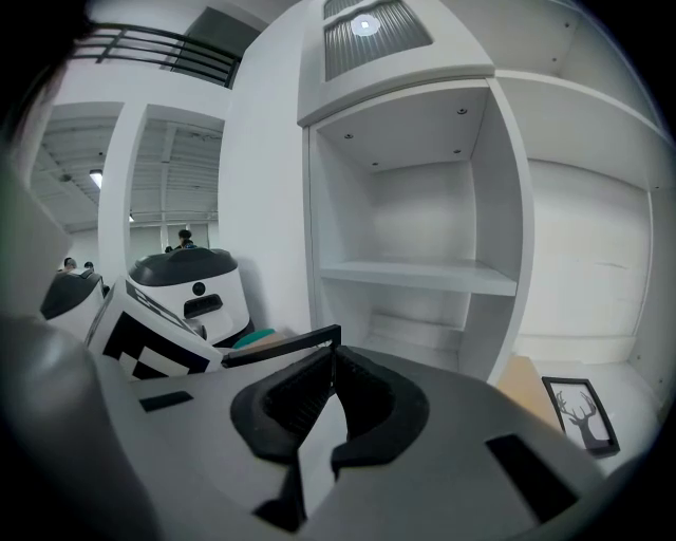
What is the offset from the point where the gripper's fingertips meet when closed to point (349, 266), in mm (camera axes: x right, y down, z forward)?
(25, -56, 146)

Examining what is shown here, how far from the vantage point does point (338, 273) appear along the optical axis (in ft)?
0.759

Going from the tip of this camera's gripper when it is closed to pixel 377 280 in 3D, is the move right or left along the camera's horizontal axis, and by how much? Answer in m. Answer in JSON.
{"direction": "right", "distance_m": 0.058}

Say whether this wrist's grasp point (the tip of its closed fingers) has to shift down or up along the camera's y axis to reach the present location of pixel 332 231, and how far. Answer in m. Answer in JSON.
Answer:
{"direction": "up", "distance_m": 0.116}

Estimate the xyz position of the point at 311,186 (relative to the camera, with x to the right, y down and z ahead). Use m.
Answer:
(-0.042, -0.131, 0.237)

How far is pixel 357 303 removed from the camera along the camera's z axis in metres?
0.375

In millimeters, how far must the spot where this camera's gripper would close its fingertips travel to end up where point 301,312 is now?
607

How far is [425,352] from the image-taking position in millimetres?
360

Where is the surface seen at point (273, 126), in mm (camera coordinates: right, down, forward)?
(-333, -736, 628)

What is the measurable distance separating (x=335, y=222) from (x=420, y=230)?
23.1 cm

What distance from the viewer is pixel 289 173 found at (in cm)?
59.9

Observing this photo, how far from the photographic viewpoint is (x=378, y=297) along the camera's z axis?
1.542 feet

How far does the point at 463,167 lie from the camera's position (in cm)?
27.7

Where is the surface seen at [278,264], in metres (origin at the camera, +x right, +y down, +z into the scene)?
(-0.279, -0.017, 0.723)

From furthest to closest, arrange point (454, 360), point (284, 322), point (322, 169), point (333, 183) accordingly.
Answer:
point (284, 322) > point (454, 360) > point (333, 183) > point (322, 169)

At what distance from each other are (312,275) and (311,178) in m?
0.159

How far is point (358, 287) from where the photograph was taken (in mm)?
371

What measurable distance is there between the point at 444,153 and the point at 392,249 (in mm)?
263

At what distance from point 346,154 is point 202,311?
745mm

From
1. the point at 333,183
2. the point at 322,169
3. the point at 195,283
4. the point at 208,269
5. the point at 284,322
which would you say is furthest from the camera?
the point at 284,322

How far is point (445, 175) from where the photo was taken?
12.07 inches

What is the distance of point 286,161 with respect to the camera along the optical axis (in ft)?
1.972

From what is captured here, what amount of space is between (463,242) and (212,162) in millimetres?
3331

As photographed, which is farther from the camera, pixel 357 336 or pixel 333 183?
pixel 357 336

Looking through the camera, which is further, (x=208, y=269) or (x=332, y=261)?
(x=208, y=269)

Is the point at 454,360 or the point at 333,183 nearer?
the point at 333,183

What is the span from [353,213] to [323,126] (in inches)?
6.94
